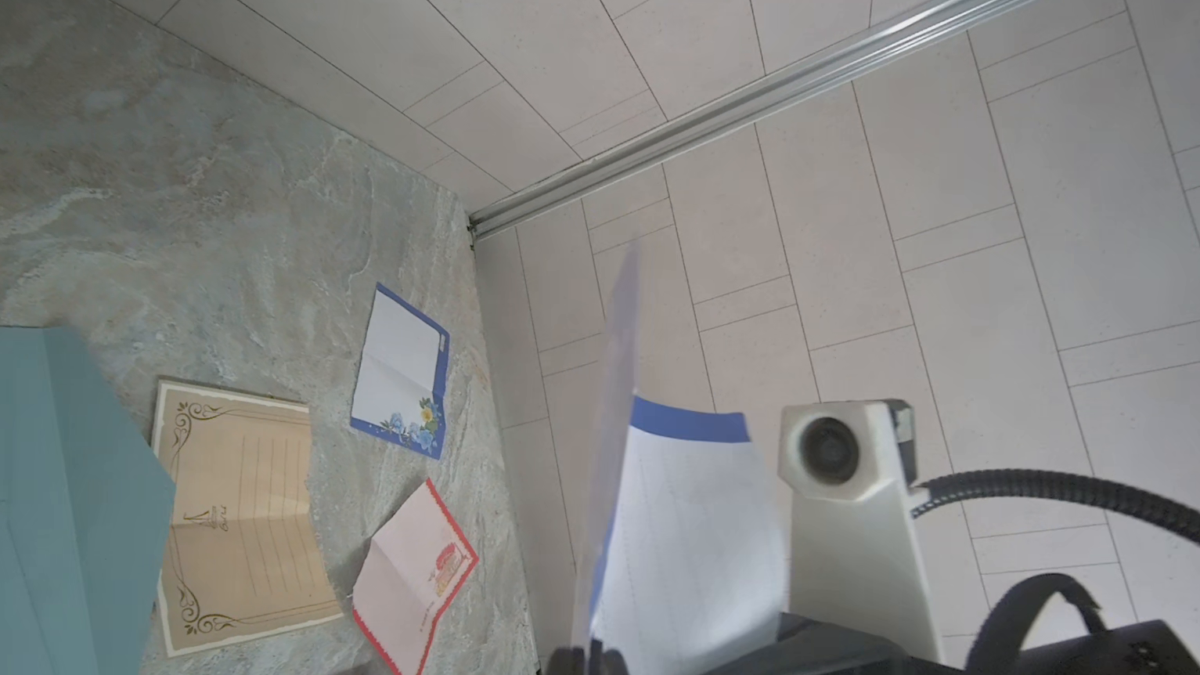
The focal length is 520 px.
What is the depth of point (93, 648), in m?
0.318
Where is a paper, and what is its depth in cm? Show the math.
Position in the image: (245, 584)
Endpoints: (214, 389), (255, 637)
Size in the image = sqrt((255 - 214)**2 + (637 - 389)**2) = 251 px
Physical size ~ 17.8 cm
Depth = focal length * physical size / size in the image = 520 * 17.8 / 251 = 36.9 cm
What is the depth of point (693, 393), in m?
0.702
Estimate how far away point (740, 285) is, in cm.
67.9
